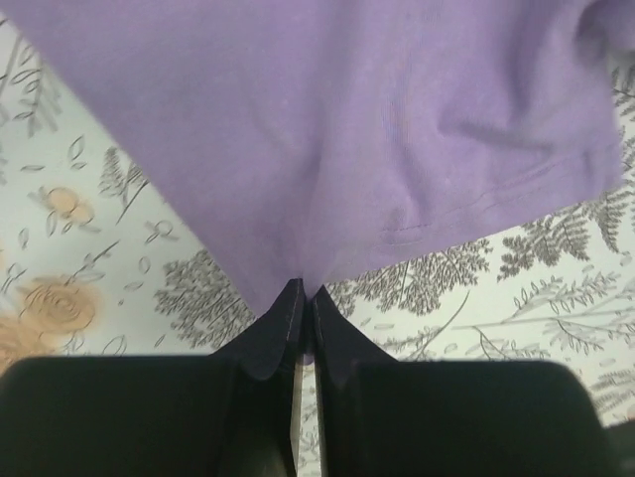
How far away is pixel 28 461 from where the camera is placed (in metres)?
0.028

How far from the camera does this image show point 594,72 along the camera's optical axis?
0.422 ft

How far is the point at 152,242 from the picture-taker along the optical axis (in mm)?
152

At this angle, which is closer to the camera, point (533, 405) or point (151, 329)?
point (533, 405)

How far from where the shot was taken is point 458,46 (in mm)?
123

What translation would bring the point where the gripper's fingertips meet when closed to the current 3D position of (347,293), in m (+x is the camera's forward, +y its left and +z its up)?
(0.022, -0.018, -0.005)

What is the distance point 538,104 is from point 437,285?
0.265 feet

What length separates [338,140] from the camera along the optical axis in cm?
13.5

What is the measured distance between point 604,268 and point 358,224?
0.386 feet

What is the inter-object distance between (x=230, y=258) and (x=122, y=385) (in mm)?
128

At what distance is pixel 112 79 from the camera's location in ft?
0.401

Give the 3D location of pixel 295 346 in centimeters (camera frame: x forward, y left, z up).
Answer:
(9.8, 0.4, -2.6)

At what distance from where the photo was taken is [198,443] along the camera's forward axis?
0.106ft

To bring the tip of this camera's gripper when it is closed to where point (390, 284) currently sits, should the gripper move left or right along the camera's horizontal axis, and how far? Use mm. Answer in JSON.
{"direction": "right", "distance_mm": 37}

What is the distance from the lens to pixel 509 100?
131 millimetres

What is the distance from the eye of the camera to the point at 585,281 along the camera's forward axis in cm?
17.7

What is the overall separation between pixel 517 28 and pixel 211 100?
0.100m

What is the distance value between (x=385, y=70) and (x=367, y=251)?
69 mm

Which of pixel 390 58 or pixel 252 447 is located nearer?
pixel 252 447

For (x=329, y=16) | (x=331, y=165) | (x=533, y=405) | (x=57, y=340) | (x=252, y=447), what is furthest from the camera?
(x=57, y=340)

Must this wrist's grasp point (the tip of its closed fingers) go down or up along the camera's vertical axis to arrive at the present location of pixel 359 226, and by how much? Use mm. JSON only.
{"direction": "up", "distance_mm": 24}

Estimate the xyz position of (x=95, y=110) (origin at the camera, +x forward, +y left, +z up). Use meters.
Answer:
(0.126, 0.070, 0.043)

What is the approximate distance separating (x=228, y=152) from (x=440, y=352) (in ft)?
0.457

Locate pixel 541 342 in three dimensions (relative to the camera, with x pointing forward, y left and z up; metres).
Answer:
(0.195, -0.117, -0.051)

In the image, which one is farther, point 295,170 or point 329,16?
point 295,170

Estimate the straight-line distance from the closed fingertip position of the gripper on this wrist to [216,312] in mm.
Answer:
47

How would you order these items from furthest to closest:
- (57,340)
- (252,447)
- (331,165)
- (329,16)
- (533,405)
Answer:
(57,340) > (331,165) > (329,16) > (252,447) > (533,405)
